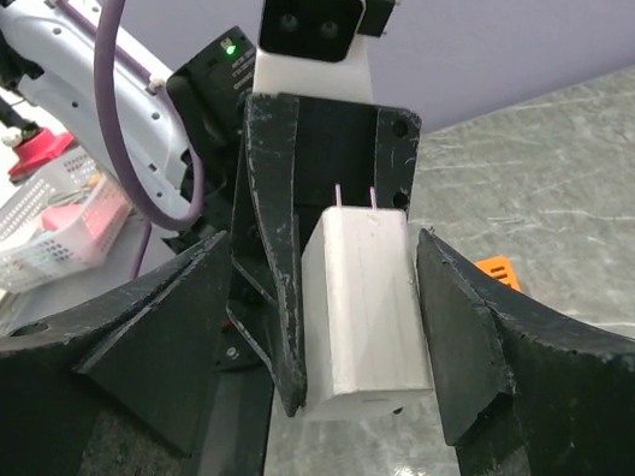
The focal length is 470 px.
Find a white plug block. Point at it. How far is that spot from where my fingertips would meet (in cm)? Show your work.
Where the fingertips would meet: pixel (321, 243), depth ≈ 14.9 cm
White plug block: pixel (368, 368), depth ≈ 12.5 cm
Forward = object depth - fingertip depth = 12.5 - 14.9 = -2.4 cm
Right of the fingertips ≈ 1.3 cm
Down from the fingertips ≈ 3.0 cm
Distance = √(forward² + right² + down²) = √((-2.4)² + 1.3² + 3.0²) = 4.1 cm
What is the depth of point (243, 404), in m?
0.47
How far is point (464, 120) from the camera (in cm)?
76.3
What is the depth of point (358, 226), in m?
0.14
